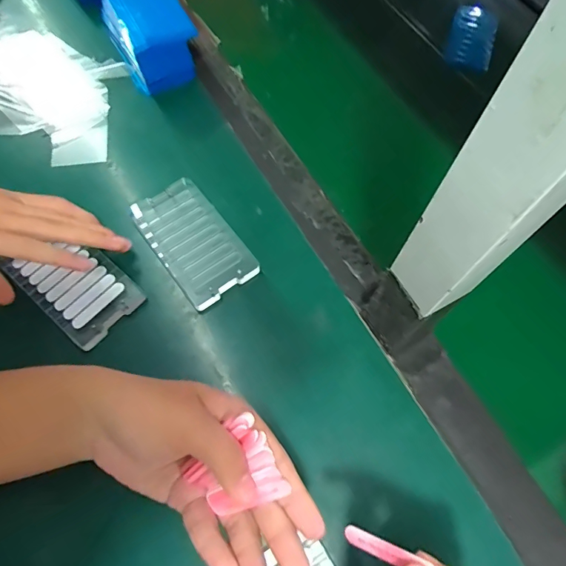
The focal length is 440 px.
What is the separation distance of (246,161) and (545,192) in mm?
324

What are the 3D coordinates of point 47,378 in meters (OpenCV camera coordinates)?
(-0.156, 0.063, 0.291)

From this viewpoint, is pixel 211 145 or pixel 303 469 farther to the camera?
pixel 211 145

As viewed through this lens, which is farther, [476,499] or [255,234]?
[255,234]

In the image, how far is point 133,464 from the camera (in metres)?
0.27

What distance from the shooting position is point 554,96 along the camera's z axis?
0.15m

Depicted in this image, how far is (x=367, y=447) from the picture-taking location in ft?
1.10

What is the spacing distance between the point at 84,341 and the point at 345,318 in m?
0.22

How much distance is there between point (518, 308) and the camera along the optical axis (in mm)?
421

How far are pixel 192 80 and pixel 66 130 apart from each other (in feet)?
0.47

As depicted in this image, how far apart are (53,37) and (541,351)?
0.63 metres

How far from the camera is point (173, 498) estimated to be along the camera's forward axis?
0.922 ft

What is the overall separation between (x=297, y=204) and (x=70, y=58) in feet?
1.04

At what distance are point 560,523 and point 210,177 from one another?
415 mm

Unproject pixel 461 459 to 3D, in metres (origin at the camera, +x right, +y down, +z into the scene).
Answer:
(0.139, 0.137, 0.344)

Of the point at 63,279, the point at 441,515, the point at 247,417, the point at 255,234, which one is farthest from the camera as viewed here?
the point at 255,234

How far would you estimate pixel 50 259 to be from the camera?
32.6 centimetres

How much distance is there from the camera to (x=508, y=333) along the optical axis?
0.42 metres

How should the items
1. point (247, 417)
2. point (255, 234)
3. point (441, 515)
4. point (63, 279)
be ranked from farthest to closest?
point (255, 234), point (63, 279), point (441, 515), point (247, 417)

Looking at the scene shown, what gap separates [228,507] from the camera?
0.26 metres

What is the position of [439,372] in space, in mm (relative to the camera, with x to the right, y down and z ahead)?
(130, 74, 366)

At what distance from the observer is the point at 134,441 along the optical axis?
0.26m

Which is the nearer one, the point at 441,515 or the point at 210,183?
the point at 441,515
